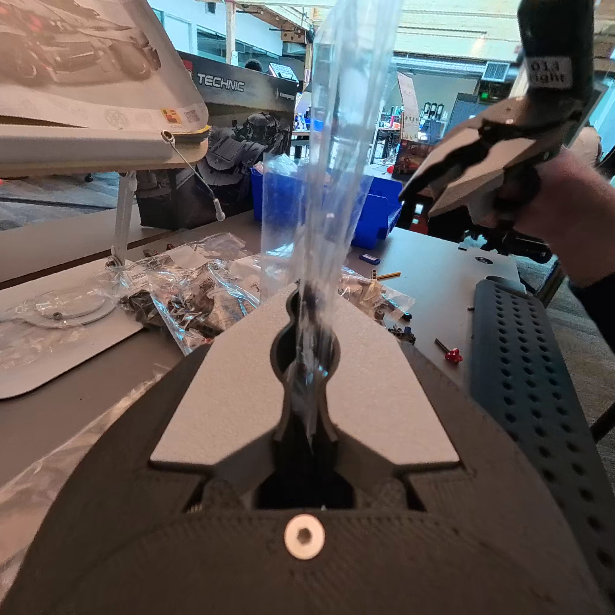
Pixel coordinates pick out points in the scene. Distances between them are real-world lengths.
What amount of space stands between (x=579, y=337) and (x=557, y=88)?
87.15 inches

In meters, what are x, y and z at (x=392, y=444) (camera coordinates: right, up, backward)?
(0.018, -0.029, -0.066)

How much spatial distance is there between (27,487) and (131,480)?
20.2 cm

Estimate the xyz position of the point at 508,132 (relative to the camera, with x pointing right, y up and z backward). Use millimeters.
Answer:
(180, 157, -290)

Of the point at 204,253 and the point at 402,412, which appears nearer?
the point at 402,412

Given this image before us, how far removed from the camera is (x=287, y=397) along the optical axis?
0.258 feet

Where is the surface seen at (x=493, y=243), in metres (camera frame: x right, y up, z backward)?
(0.851, 0.294, -1.476)

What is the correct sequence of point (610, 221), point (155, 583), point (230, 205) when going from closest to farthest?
point (155, 583), point (610, 221), point (230, 205)

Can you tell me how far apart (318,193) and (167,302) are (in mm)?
270

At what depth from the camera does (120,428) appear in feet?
0.23

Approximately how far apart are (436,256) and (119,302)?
562 mm

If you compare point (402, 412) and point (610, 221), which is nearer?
point (402, 412)

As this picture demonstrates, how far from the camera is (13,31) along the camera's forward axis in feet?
0.79

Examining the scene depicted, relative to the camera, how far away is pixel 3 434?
220 mm

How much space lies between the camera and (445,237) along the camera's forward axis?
3.893 feet

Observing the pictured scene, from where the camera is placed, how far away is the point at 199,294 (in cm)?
33.2

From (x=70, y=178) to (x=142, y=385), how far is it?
12.910 ft

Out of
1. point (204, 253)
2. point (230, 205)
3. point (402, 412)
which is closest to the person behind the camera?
point (402, 412)

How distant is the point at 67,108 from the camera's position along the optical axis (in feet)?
0.83

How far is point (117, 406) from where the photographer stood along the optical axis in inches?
9.83

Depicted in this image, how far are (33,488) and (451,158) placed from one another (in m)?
0.40

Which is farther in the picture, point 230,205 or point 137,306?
point 230,205

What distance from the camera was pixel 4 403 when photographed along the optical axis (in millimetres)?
240
